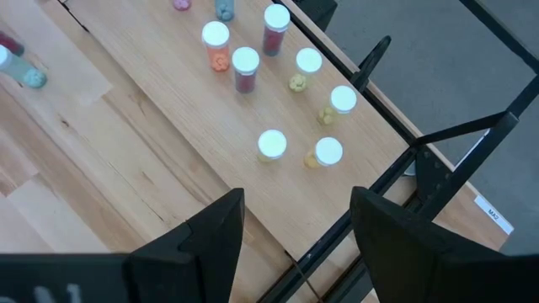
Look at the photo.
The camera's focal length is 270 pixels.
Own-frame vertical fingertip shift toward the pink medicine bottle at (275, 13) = up
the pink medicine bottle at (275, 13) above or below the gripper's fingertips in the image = above
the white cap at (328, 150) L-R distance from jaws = right: 42 mm
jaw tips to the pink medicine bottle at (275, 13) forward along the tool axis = 213 mm
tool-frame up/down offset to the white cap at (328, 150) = down: 33 mm
